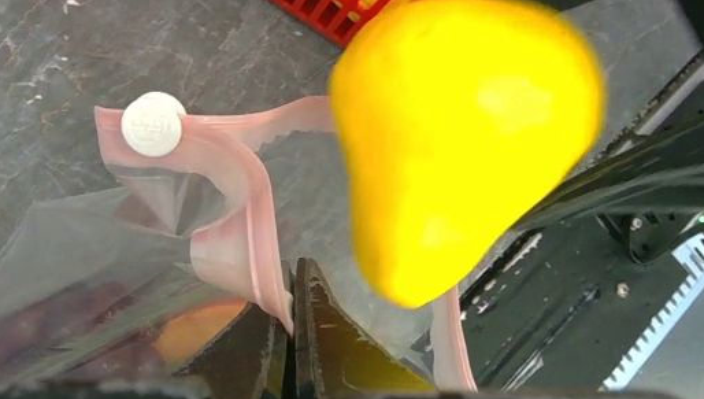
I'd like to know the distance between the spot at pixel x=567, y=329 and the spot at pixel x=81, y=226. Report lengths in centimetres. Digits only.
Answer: 35.3
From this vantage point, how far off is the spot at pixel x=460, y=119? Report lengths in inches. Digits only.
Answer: 5.8
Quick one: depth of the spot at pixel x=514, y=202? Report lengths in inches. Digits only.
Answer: 6.3
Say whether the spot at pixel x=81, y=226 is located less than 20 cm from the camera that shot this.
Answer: no
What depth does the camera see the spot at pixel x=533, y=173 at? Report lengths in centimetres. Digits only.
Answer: 15.6
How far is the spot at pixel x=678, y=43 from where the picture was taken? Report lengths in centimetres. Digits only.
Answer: 56.7
